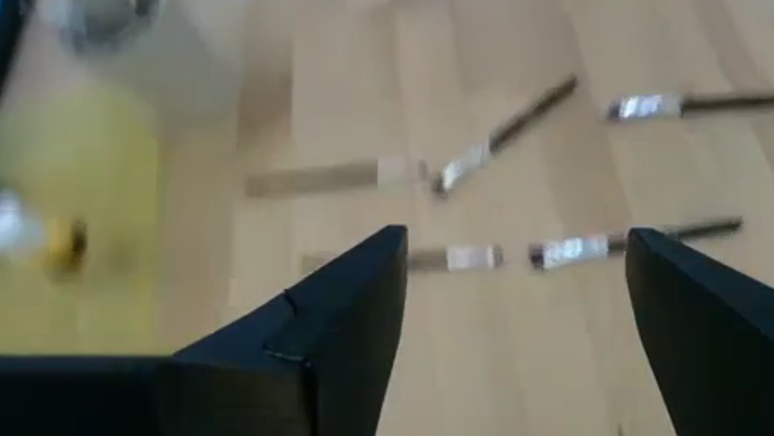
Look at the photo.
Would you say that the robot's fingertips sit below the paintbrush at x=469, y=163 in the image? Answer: Yes.
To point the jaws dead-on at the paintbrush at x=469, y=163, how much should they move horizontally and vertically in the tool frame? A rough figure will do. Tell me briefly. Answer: Shift 0.01 m to the left and 0.09 m down.
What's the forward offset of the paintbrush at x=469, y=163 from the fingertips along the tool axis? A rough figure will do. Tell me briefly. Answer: Roughly 0.27 m.
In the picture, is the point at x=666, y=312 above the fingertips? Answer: No.
